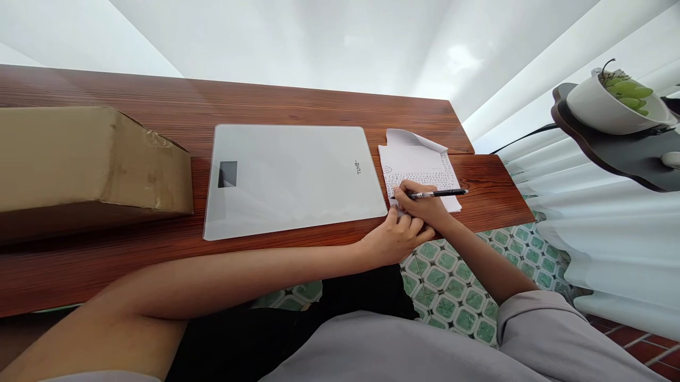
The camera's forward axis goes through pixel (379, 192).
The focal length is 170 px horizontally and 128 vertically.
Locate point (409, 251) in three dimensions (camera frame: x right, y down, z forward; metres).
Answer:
(0.049, 0.129, 0.275)

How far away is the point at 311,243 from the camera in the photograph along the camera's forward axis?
0.877ft

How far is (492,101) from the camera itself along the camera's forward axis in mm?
449

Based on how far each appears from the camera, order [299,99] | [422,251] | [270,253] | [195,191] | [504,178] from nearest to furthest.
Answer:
[270,253] → [195,191] → [299,99] → [504,178] → [422,251]

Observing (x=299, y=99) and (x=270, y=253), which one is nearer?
(x=270, y=253)

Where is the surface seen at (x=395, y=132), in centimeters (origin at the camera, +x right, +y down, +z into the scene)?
(3.7, -18.1, 39.0)

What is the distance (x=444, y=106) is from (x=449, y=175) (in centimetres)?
31.0

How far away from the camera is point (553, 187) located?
2.751 feet

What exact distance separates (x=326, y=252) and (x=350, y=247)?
0.032 meters

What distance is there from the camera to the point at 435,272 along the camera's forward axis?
782mm

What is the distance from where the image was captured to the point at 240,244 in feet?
0.789

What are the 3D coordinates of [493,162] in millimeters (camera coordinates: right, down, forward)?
(308, -102, 451)

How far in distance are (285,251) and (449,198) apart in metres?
0.314

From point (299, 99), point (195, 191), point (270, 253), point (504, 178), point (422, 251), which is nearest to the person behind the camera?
point (270, 253)

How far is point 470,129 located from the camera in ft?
1.841

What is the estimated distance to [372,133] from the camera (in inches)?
14.89

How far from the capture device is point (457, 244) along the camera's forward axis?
0.966 ft

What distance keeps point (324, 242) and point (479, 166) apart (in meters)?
0.428

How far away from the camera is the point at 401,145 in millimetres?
389

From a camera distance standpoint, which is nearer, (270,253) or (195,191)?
(270,253)

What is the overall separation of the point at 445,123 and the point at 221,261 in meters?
0.575

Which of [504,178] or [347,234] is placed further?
[504,178]

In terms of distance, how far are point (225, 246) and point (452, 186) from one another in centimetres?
42.7
